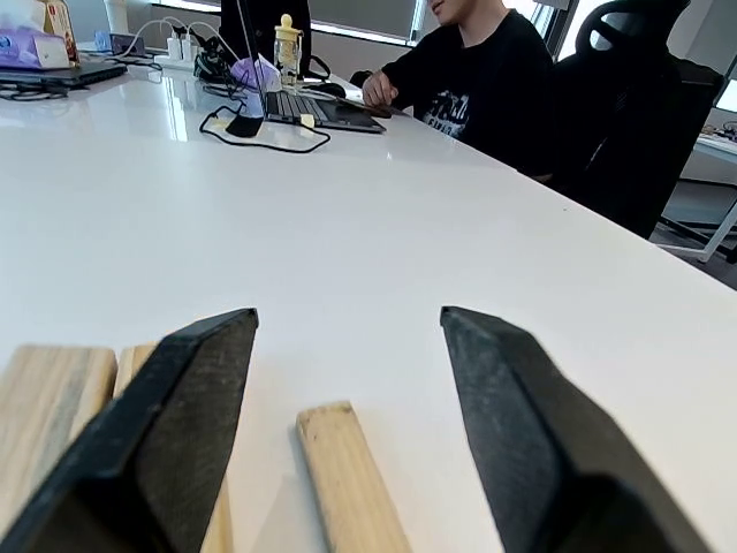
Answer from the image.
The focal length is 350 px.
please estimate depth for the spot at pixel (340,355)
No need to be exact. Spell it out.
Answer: sixteen centimetres
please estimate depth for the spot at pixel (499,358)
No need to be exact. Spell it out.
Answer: seven centimetres
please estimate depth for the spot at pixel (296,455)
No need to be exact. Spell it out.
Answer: twelve centimetres
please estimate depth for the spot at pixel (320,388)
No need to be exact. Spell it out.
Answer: fourteen centimetres
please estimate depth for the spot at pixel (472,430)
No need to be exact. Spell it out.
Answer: eight centimetres
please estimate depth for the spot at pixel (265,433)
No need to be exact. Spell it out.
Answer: thirteen centimetres
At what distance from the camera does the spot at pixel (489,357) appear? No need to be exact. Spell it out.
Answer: seven centimetres
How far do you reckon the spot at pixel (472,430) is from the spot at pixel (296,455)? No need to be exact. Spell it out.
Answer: seven centimetres
